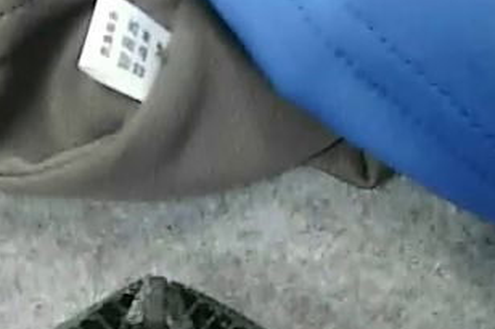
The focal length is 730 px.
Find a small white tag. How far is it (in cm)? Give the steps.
Location: (124, 48)
Edge pixels: (88, 29), (161, 65)
Apparent span = sqrt((161 - 88)^2 + (65 - 29)^2) = 81 px
Actual span ≈ 1.4 cm
Depth = focal length * actual span / apparent span = 730 * 1.4 / 81 = 12.6 cm
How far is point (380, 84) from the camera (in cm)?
11.5
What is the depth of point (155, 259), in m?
0.142
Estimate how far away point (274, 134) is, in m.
0.133
